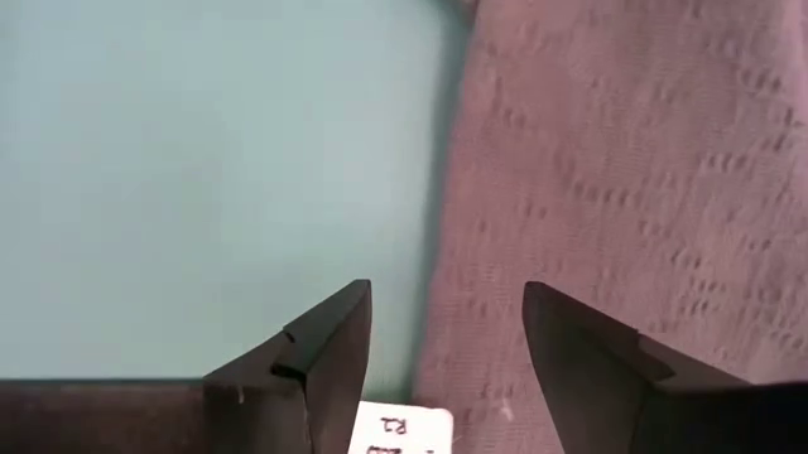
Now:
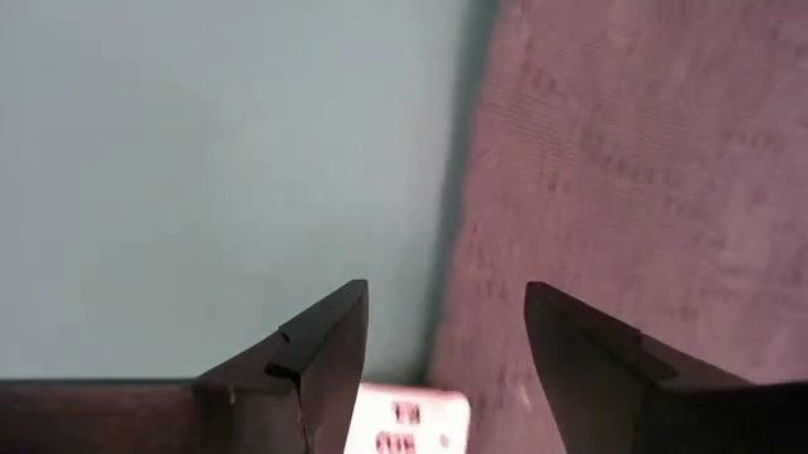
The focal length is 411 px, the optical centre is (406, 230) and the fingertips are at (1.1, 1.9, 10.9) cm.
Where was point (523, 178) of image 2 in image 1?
[498, 204]
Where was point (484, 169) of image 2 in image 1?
[459, 197]
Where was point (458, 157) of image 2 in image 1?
[437, 183]
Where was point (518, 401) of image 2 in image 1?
[501, 417]
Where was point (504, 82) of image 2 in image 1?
[475, 119]
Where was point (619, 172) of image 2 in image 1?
[590, 197]
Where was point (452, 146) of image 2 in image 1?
[432, 175]
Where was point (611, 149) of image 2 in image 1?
[582, 176]
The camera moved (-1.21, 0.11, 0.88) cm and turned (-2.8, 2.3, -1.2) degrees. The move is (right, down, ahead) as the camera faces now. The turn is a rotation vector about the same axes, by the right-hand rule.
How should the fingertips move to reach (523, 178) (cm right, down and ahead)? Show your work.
Match in image 1: (498, 204)
Lens distortion: small
Without the rotation = (498, 204) rotated by (2.8, -2.3, 1.2) degrees = (482, 186)
Parallax in x = 482 - 523 = -41 px
Pixels from centre = 482 - 406 = 76 px
Depth = (focal length * move right - pixels from centre * move ahead) / parallax = (411 * (-1.21) - 76 * 0.88) / (-41) = (-497.31 - 66.88) / (-41) = -564.19 / (-41) = 13.8 cm
Right of the camera = (x - centre x) * depth / focal length = (523 - 406) * 13.8 / 411 = 3.9 cm
Down from the camera = (y - centre y) * depth / focal length = (178 - 230) * 13.8 / 411 = -1.7 cm
Offset = (right, down, depth) - fingertips = (3.9, -1.7, 13.8) - (1.1, 1.9, 10.9) = (2.8, -3.6, 2.9) cm
Is that point where the fingertips would close? no
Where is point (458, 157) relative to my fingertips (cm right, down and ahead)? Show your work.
Match in image 1: (437, 183)
Lens distortion: small
Without the rotation = (437, 183) rotated by (2.8, -2.3, 1.2) degrees = (422, 163)
Parallax in x = 422 - 458 = -36 px
Pixels from centre = 422 - 406 = 16 px
Depth = (focal length * move right - pixels from centre * move ahead) / parallax = (411 * (-1.21) - 16 * 0.88) / (-36) = (-497.31 - 14.08) / (-36) = -511.39 / (-36) = 14.2 cm
Right of the camera = (x - centre x) * depth / focal length = (458 - 406) * 14.2 / 411 = 1.8 cm
Down from the camera = (y - centre y) * depth / focal length = (157 - 230) * 14.2 / 411 = -2.5 cm
Offset = (right, down, depth) - fingertips = (1.8, -2.5, 14.2) - (1.1, 1.9, 10.9) = (0.7, -4.4, 3.3) cm
Is that point where the fingertips would close? no
